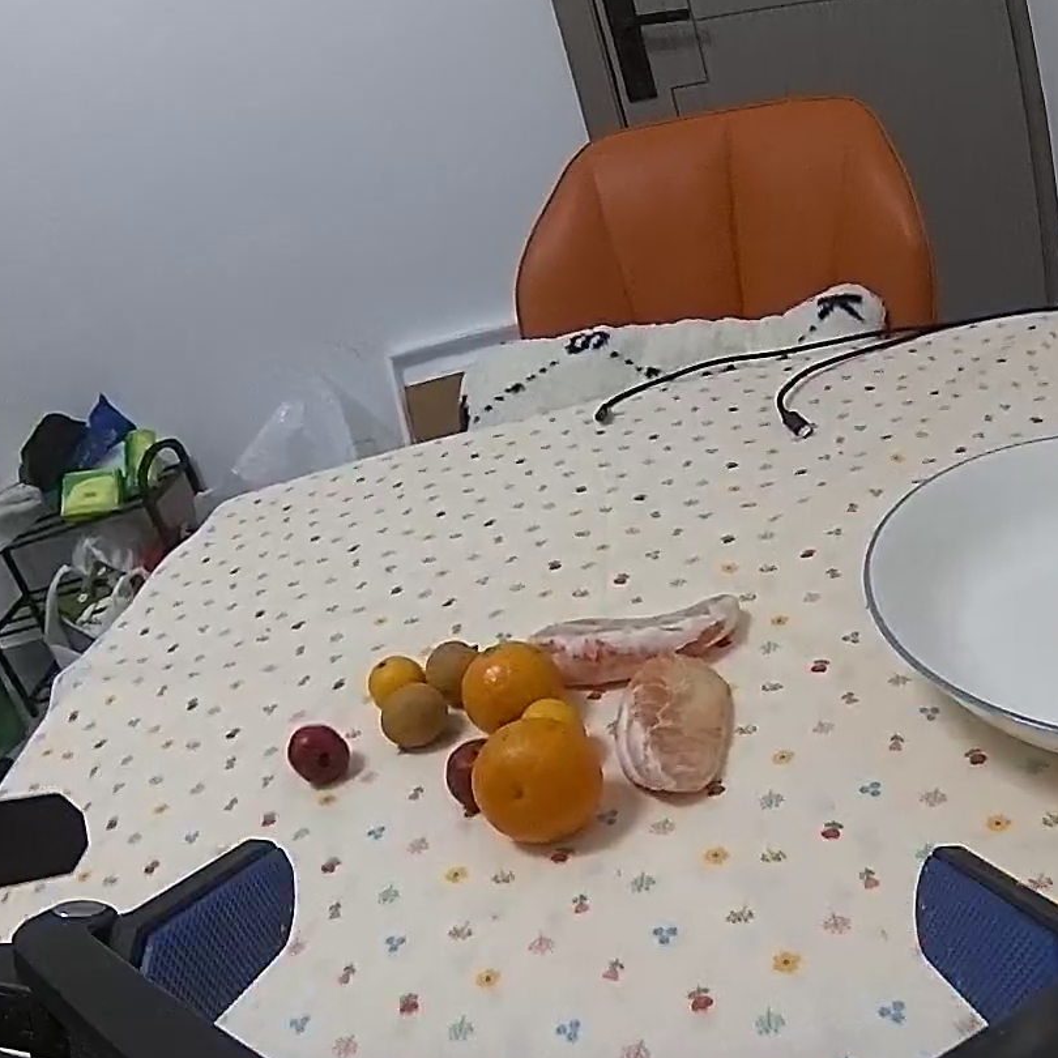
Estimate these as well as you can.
Which sits closer to the frame's right border: the dark red fruit at (314, 747) or the peeled pomelo segment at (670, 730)?
A) the dark red fruit B) the peeled pomelo segment
B)
If the dark red fruit at (314, 747) and the peeled pomelo segment were packed into a tray keeping their left-to-right order from the photo, which end would the dark red fruit at (314, 747) go in, right or left?
A) left B) right
A)
